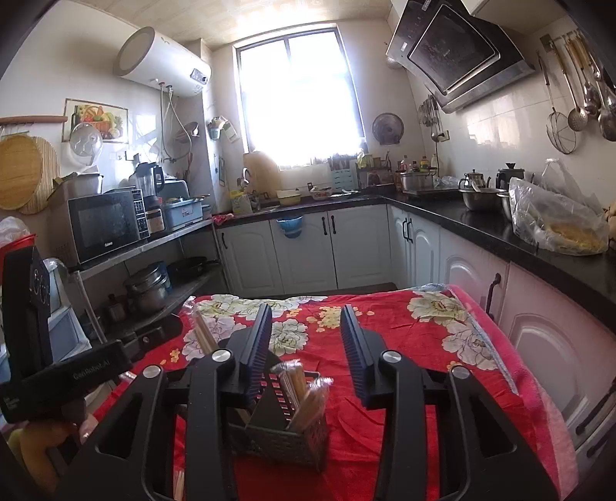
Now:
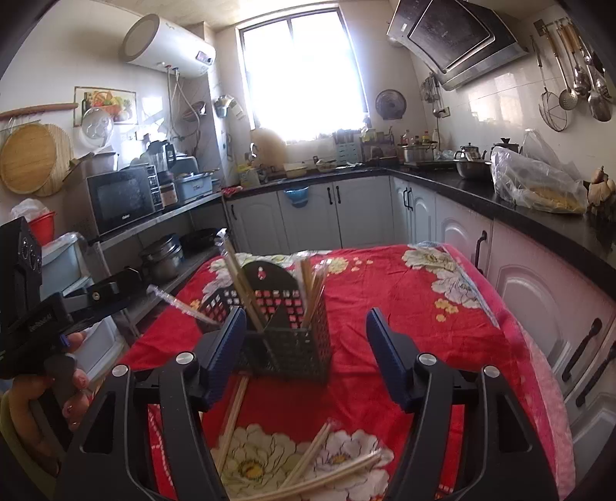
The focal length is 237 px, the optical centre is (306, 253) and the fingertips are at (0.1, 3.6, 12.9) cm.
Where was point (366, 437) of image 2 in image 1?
out of view
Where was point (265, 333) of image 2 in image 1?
[249, 430]
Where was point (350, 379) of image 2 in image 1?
[350, 469]
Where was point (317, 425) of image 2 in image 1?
out of view
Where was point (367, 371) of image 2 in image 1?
[369, 460]
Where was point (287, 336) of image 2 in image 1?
[274, 435]
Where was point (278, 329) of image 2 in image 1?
[264, 429]
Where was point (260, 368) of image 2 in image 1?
[246, 451]
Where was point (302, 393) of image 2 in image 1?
[293, 480]
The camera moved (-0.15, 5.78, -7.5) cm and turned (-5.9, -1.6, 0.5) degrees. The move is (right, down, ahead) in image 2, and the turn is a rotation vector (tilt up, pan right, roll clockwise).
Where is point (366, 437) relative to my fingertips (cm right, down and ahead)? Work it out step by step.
Same point in image 1: out of view, so can't triangulate
Estimated depth ≈ 19.8 cm
Right of the camera ≈ 6.7 cm
Down from the camera ≈ 20.6 cm
Offset = (right, down, depth) - fingertips = (6.7, 20.6, 19.8) - (0.1, 3.6, 12.9) = (6.6, 17.0, 6.9) cm
Would closing now pinch that exact spot? no
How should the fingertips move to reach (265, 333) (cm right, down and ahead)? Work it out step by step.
Same point in image 1: (249, 430)
Lens distortion: too large to triangulate
Estimated depth ≈ 27.3 cm
Right of the camera ≈ -4.9 cm
Down from the camera ≈ 9.7 cm
Offset = (right, down, depth) - fingertips = (-4.9, 9.7, 27.3) - (0.1, 3.6, 12.9) = (-5.0, 6.1, 14.4) cm
Would closing now pinch that exact spot? no
